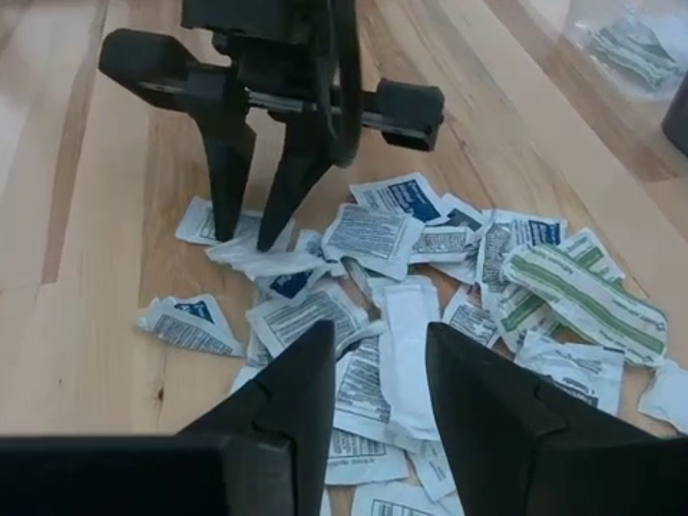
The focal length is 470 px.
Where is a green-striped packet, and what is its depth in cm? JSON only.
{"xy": [609, 316], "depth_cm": 22.6}
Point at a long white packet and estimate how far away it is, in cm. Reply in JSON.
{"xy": [584, 367], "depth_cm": 21.1}
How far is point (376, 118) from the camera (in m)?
0.221
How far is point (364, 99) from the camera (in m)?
0.220
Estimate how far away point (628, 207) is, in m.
0.280
